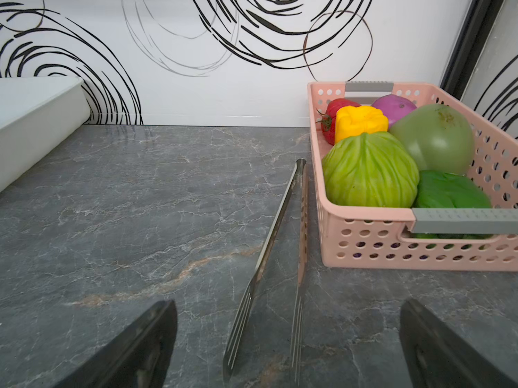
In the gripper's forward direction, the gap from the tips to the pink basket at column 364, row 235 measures 3.4 inches.
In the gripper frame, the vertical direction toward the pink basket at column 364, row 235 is down.
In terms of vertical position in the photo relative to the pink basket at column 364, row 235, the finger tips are further down.
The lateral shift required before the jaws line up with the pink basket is 2.4 inches to the right.
